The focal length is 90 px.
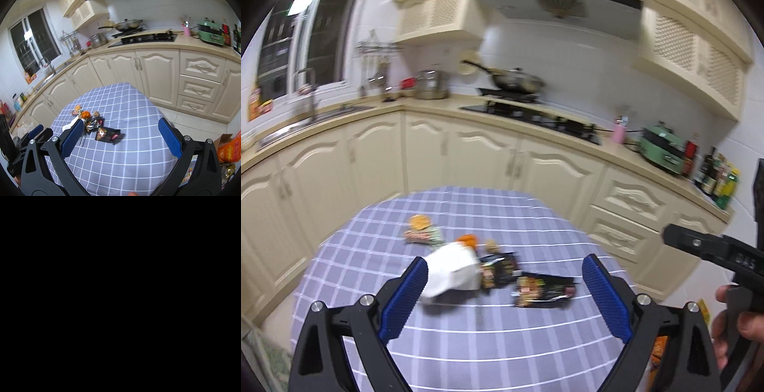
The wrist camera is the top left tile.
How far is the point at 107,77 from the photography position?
1351 mm

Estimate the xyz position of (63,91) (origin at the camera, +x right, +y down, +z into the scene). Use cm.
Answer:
(-79.1, -1.9, 109.1)

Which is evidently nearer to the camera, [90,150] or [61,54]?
[90,150]

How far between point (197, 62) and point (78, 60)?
1371 millimetres

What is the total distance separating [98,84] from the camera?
1.552m

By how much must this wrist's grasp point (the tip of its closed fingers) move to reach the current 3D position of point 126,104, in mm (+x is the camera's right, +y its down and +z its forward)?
(20, 6, 225)

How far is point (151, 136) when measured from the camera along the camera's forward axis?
0.749 ft

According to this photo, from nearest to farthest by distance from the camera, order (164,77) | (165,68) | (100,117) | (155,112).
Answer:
(155,112)
(100,117)
(165,68)
(164,77)

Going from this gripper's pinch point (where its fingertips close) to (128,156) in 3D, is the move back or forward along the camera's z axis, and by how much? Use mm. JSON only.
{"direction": "forward", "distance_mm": 78}

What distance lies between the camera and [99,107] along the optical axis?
0.392 metres

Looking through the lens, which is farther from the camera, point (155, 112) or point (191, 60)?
point (191, 60)

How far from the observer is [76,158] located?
0.753ft

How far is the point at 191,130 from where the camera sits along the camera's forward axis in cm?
72.4

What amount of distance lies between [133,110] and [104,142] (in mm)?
146

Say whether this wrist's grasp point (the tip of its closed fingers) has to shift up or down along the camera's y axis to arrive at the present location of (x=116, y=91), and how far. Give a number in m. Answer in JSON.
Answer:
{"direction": "up", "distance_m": 0.042}

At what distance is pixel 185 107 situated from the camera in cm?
82.6

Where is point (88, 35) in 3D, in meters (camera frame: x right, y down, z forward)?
(-0.716, -1.275, 1.672)

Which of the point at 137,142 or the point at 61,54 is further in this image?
the point at 61,54

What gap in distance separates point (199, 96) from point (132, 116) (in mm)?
764

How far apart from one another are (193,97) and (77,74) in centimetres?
144.9

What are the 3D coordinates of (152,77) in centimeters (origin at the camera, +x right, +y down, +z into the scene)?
(30.6, -15.3, 87.5)

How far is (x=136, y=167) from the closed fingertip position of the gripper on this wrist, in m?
0.160

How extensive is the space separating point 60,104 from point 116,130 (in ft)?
3.862

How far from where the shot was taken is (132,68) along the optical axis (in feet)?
3.133

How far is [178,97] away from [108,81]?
993 mm

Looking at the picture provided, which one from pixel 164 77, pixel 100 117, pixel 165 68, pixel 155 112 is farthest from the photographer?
pixel 164 77

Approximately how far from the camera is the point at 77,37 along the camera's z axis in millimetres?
1509
